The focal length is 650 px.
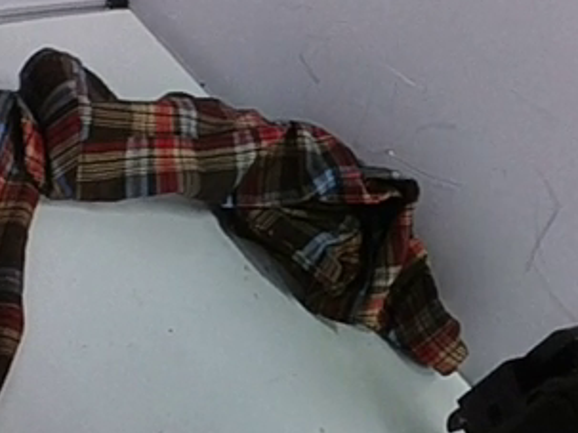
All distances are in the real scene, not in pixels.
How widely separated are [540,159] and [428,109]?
0.136 metres

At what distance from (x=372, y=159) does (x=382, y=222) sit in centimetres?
11.7

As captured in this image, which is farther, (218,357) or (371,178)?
(371,178)

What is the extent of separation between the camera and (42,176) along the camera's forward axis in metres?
0.541

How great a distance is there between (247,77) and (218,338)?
37.9 centimetres

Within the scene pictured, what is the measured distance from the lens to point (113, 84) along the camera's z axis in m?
0.731

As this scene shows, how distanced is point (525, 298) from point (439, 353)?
0.124 m

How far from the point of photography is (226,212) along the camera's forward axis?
0.675m

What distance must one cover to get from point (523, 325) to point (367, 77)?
0.339m

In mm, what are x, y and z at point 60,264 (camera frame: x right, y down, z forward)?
(-197, 38, 534)

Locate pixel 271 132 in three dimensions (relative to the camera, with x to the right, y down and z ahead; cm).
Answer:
(-1.8, -8.5, 65.7)

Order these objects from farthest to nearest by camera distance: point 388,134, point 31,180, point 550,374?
point 388,134
point 31,180
point 550,374

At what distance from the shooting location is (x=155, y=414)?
488 mm

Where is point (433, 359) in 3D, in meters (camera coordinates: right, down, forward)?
(0.154, 0.152, 0.669)

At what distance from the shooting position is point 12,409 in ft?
1.398

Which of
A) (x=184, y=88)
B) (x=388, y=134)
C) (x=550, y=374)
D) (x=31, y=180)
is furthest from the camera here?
(x=184, y=88)

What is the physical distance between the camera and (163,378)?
516 mm

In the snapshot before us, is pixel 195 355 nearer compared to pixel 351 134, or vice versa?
pixel 195 355

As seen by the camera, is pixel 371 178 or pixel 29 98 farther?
pixel 371 178

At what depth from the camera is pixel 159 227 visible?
62.7 centimetres

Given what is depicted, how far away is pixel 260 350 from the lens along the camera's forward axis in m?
0.594

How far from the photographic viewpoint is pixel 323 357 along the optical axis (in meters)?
0.630

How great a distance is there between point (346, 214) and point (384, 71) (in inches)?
6.82
